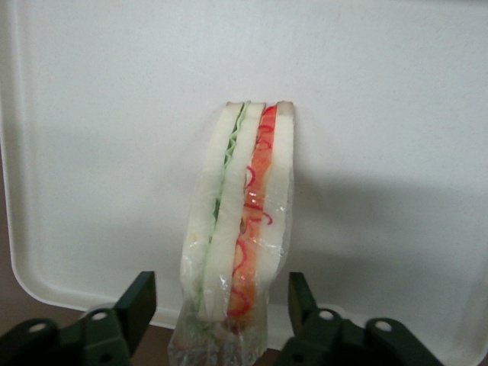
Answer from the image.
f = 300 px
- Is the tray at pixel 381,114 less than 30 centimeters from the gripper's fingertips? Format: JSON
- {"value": true}
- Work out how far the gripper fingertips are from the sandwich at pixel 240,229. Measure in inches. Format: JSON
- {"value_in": 1.5}
